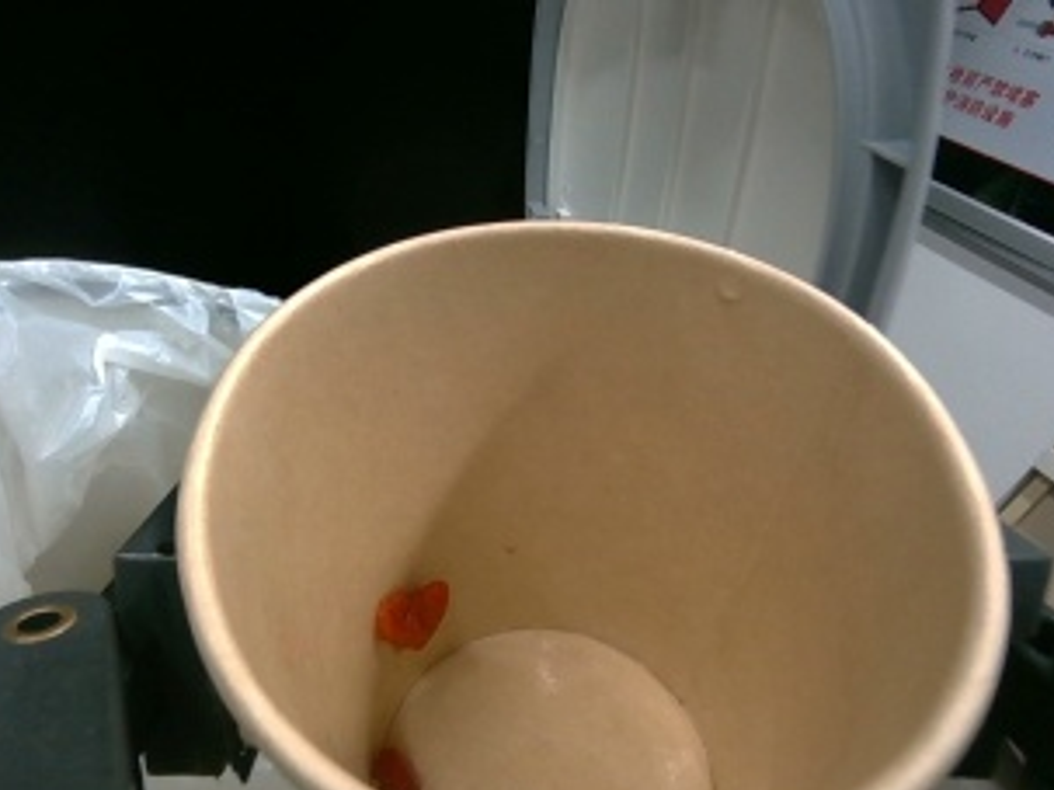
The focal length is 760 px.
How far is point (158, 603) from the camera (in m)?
0.072
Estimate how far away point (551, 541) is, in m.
0.144
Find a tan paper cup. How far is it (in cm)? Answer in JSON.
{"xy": [561, 415], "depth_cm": 12.1}
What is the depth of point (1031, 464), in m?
1.215
